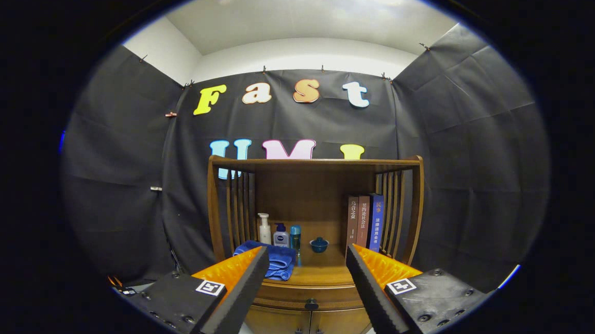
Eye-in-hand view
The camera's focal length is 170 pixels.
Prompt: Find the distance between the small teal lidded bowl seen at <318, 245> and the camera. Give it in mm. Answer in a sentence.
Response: In this image, the depth of the small teal lidded bowl seen at <318, 245> is roughly 569 millimeters.

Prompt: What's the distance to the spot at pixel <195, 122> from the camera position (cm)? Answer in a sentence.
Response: The camera sees the spot at pixel <195, 122> at a depth of 118.7 centimeters.

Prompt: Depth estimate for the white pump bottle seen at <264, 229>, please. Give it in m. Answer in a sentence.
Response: The white pump bottle seen at <264, 229> lies at roughly 0.592 meters from the camera.

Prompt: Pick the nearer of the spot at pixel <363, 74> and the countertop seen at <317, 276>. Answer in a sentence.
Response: Comparing the spot at pixel <363, 74> with the countertop seen at <317, 276>, the nearer to the camera is the countertop seen at <317, 276>.

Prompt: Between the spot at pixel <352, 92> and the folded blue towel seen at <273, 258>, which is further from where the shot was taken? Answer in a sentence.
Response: Of the folded blue towel seen at <273, 258> and the spot at pixel <352, 92>, the one with the larger depth is the spot at pixel <352, 92>.

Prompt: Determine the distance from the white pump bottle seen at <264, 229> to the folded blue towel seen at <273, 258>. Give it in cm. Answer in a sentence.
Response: A string stretched from the white pump bottle seen at <264, 229> to the folded blue towel seen at <273, 258> would measure 17.8 centimeters.

